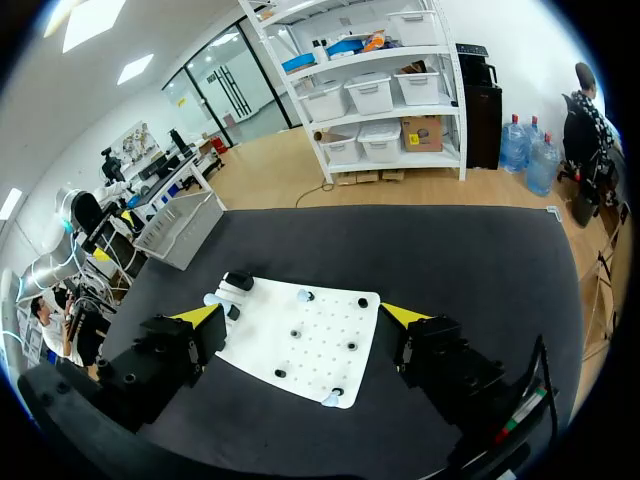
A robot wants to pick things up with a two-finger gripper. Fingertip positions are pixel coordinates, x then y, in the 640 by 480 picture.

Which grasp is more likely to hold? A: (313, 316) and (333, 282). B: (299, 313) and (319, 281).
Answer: B

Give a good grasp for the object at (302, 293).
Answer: [[300, 305], [311, 286]]

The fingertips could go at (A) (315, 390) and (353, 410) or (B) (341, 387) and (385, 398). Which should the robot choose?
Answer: A

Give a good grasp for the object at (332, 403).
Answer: [[321, 391], [350, 401]]

